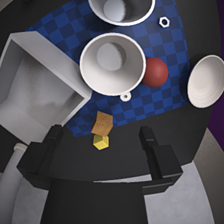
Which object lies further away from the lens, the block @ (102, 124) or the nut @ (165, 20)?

the block

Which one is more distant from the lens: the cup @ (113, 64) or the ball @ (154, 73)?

the cup

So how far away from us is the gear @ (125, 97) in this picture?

25.3 centimeters

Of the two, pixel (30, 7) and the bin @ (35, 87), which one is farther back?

the bin @ (35, 87)

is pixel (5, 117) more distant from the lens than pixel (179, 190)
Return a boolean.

false

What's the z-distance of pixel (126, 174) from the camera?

49.3 centimeters

